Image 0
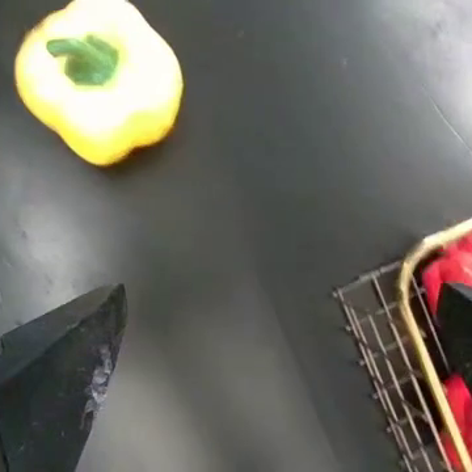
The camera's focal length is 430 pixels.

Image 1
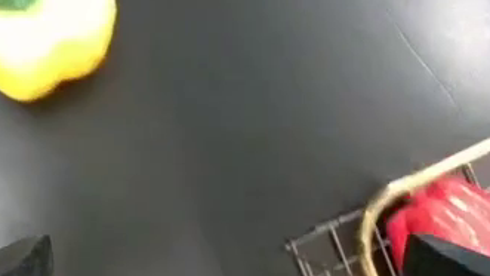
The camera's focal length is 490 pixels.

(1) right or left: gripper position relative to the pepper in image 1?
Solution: right
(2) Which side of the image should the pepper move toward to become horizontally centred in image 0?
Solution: right
